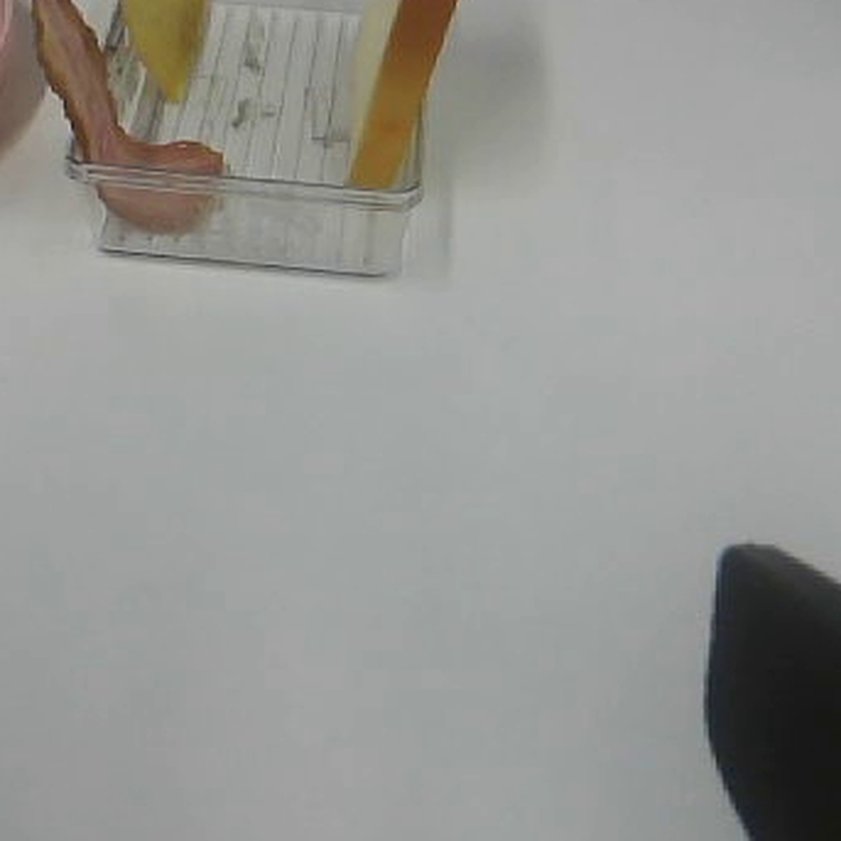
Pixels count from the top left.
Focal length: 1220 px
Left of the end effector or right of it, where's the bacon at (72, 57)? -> left
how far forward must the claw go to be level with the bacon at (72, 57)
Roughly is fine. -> approx. 36 cm
